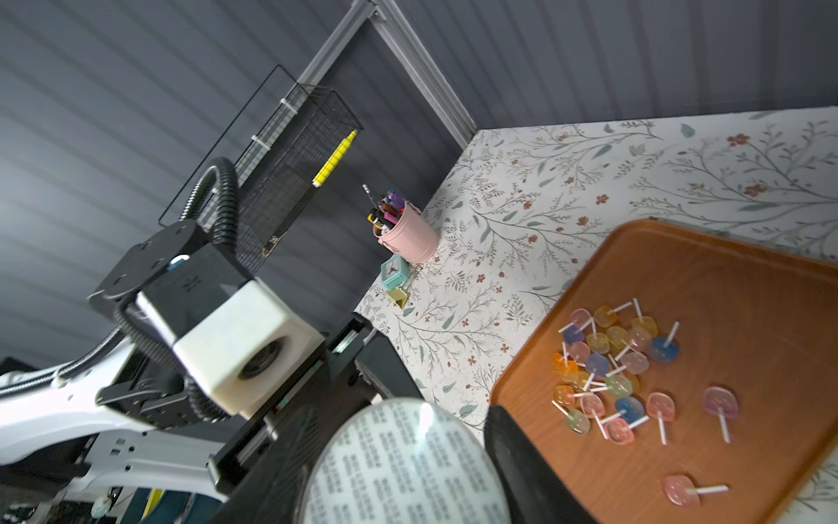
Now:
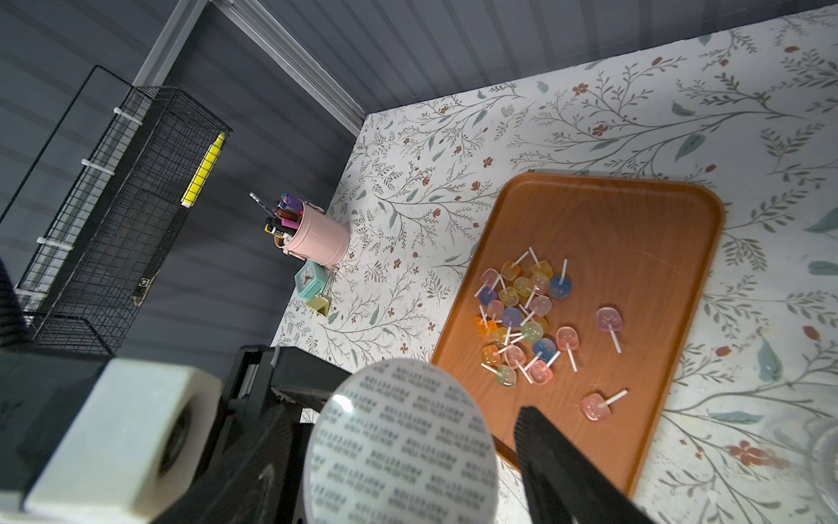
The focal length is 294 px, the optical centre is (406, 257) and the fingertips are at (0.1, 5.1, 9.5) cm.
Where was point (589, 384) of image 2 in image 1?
[678, 463]
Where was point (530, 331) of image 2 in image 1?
[617, 385]
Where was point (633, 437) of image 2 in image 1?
out of view
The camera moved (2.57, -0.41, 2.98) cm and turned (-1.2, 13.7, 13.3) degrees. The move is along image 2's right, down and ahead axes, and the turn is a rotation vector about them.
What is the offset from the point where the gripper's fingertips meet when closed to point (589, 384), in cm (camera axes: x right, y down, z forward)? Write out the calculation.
Same point in image 1: (678, 463)
Lens distortion: small, but non-square pixels can throw off triangulation
Estimated depth ≈ 28.4 cm
Right of the camera ≈ 17.8 cm
Down from the camera ≈ 11.4 cm
Offset = (right, down, depth) - fingertips = (17.8, 11.4, 28.4) - (0.1, 5.1, 9.5) = (17.7, 6.3, 18.9) cm
Between the fingers? no
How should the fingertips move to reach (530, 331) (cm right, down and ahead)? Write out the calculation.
Same point in image 1: (617, 385)
Lens distortion: small, but non-square pixels can throw off triangulation
Estimated depth ≈ 32.5 cm
Right of the camera ≈ 13.9 cm
Down from the camera ≈ 7.7 cm
Offset = (right, down, depth) - fingertips = (13.9, 7.7, 32.5) - (0.1, 5.1, 9.5) = (13.8, 2.6, 23.0) cm
Between the fingers? no
